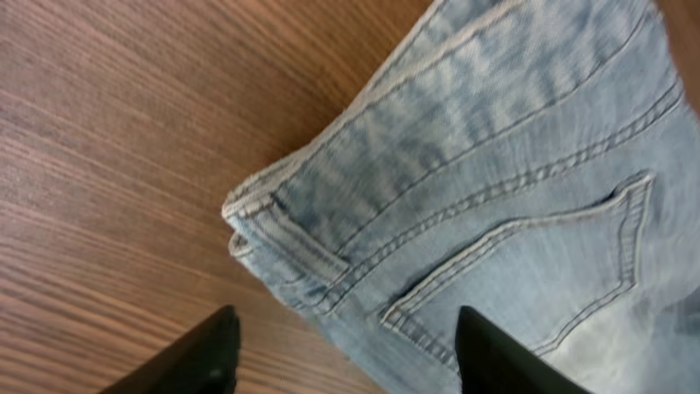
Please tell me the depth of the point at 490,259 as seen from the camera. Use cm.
17.2 centimeters
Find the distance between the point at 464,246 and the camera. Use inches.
6.4 inches
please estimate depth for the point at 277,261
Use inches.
4.8 inches
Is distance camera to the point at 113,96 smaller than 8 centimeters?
No
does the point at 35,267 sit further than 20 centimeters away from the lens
No
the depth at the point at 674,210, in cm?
15.9 centimeters
